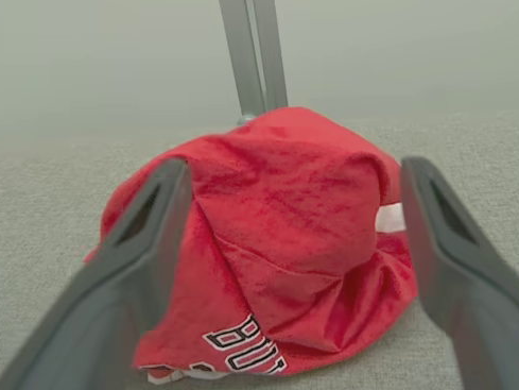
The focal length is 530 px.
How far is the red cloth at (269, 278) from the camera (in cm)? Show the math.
Physical size ≈ 11.2 cm
Endpoints: (232, 131), (294, 372)
Apparent size = √((294 − 232)² + (372 − 131)²) = 249 px
Depth = focal length × physical size / apparent size = 530 × 11.2 / 249 = 23.8 cm
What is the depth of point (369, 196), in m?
0.225
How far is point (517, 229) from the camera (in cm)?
30.9
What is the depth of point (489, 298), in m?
0.075
